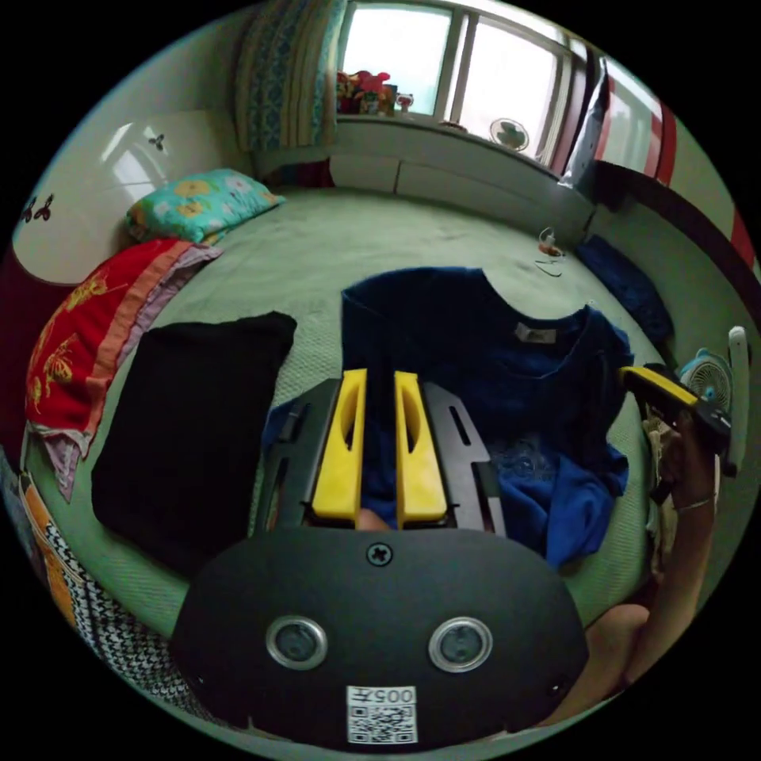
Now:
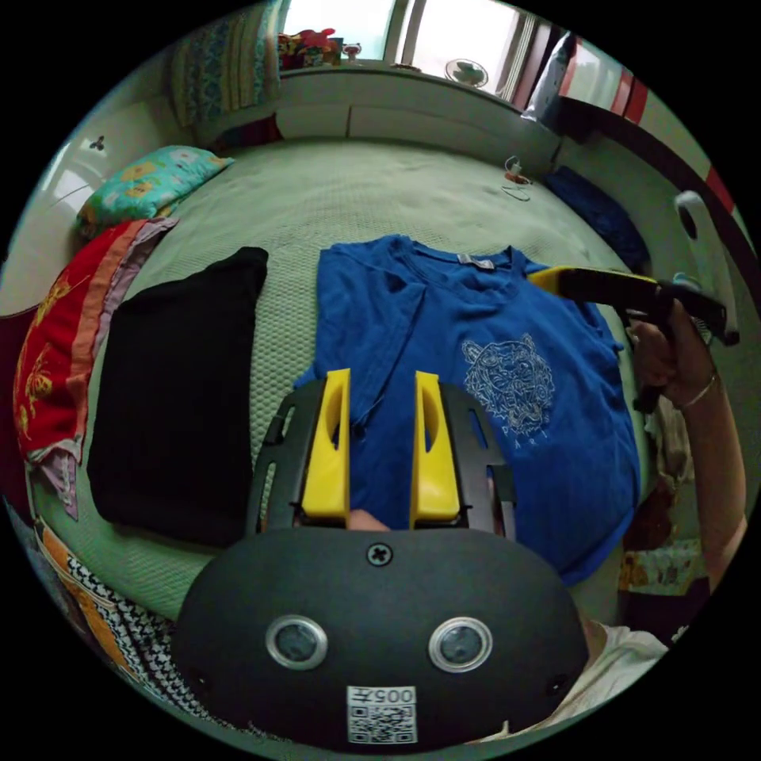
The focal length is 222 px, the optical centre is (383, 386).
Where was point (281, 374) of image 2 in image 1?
hidden
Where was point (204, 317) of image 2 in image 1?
[227, 375]
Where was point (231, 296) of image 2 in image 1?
[255, 362]
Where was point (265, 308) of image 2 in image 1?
[286, 380]
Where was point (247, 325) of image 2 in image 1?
[265, 396]
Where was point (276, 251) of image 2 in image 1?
[306, 318]
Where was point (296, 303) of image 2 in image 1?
[315, 380]
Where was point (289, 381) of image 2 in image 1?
hidden
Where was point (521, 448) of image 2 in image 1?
hidden
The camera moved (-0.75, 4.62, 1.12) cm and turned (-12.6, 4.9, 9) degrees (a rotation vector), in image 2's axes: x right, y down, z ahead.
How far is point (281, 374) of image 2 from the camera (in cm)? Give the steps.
Match in image 1: hidden, so can't triangulate
Depth by eye: about 19.8 cm
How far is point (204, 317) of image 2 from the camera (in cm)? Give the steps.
Match in image 1: (227, 375)
Lens distortion: too large to triangulate
Depth by eye: about 18.9 cm
